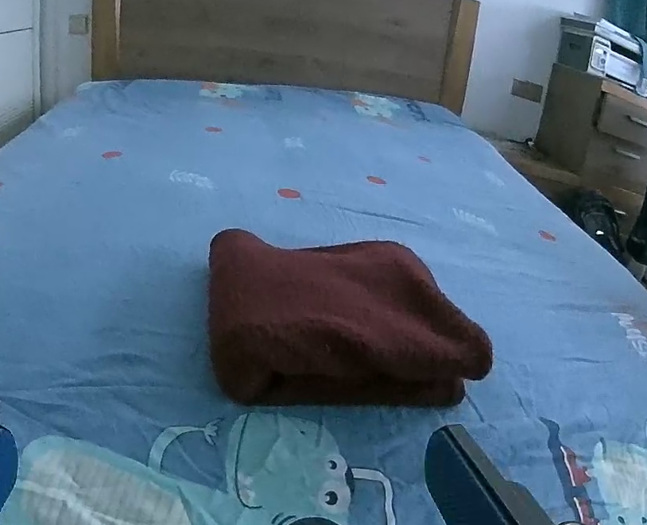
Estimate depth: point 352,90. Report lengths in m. 1.9
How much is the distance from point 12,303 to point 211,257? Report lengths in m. 0.2
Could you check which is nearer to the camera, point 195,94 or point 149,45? point 195,94
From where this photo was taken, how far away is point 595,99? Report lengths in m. 1.7
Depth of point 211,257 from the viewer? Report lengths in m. 0.5
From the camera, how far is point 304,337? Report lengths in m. 0.4
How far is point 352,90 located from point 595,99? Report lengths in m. 1.0
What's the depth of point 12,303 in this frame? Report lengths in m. 0.4
